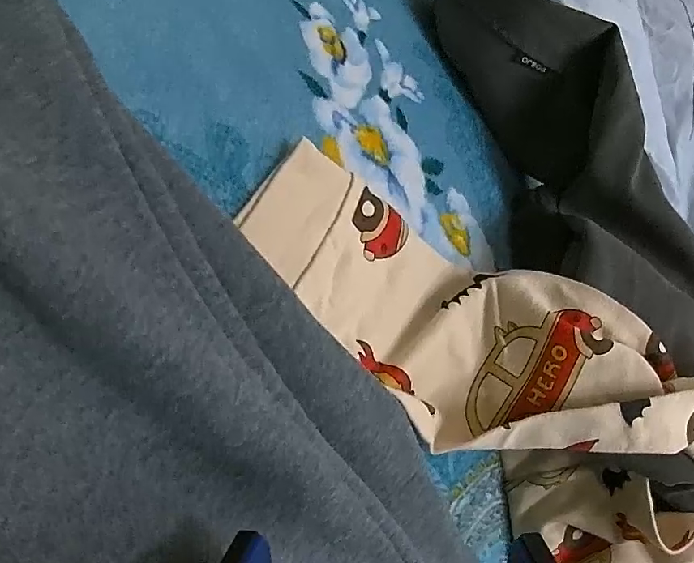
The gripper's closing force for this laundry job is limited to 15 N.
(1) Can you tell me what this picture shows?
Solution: Several garments, including grey ones and a cream one printed with cartoon cars, lie on a blue fabric with white and yellow flowers.
(2) Depth check: which is nearer the camera, the cream car-print garment at (538, 366) or the dark garment at (579, 123)?
Solution: cream car-print garment
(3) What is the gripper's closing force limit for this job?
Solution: 15 N
(4) nearer the camera? the surface at (591, 432) or the surface at (2, 539)
Solution: surface at (2, 539)
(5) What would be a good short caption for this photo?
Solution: Assorted clothes spread over a blue floral cover.
(6) What's the range from the camera to the surface at (476, 278) in cm?
Solution: 27.2
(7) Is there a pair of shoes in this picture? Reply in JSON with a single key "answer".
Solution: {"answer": "no"}
